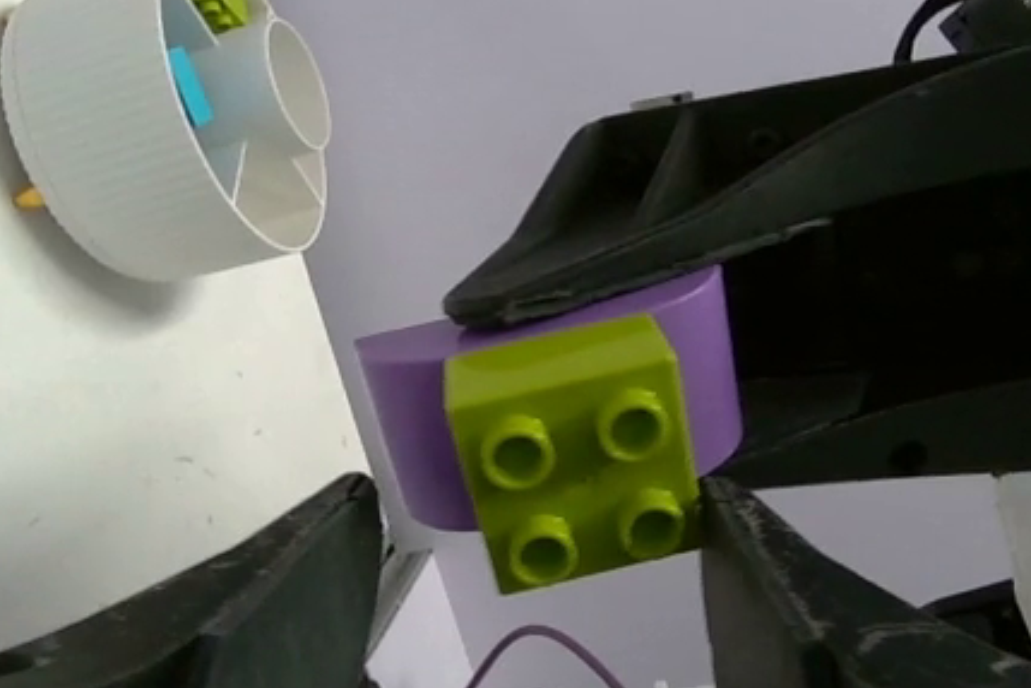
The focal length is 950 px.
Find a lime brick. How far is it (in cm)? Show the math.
Position in the image: (570, 429)
Edge pixels: (549, 332), (605, 569)
Span in the image = √((605 - 549)² + (569 - 332)²) = 244 px
Real span ≈ 3.5 cm
Depth = focal length × real span / span in the image = 950 × 3.5 / 244 = 13.6 cm
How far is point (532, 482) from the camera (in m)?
0.125
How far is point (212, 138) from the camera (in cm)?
42.4
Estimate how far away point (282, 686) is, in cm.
10.1
